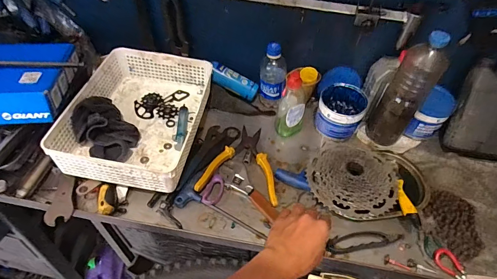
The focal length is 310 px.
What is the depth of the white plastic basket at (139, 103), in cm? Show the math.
Opposite edges: (42, 139), (184, 165)
Real size parallel to the image plane: about 31.6 cm
Size in pixels = sqrt((184 - 42)^2 + (165 - 139)^2) = 144 px
Distance from the camera = focal length * real size / size in pixels = 310 * 31.6 / 144 = 68.0 cm
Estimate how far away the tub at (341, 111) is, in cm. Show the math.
Opposite edges: (340, 82), (340, 140)
Real size parallel to the image plane: about 13.2 cm
Size in pixels = 140 - 82 = 58 px
Distance from the camera = focal length * real size / size in pixels = 310 * 13.2 / 58 = 70.6 cm
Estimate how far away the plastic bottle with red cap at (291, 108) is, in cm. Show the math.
Opposite edges: (298, 71), (285, 137)
Real size parallel to the image plane: about 14.8 cm
Size in pixels = sqrt((298 - 285)^2 + (137 - 71)^2) = 67 px
Distance from the camera = focal length * real size / size in pixels = 310 * 14.8 / 67 = 68.5 cm
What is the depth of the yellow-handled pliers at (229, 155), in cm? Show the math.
Opposite edges: (194, 188), (275, 188)
Real size parallel to the image plane: about 17.1 cm
Size in pixels = 275 - 194 = 81 px
Distance from the camera = focal length * real size / size in pixels = 310 * 17.1 / 81 = 65.4 cm
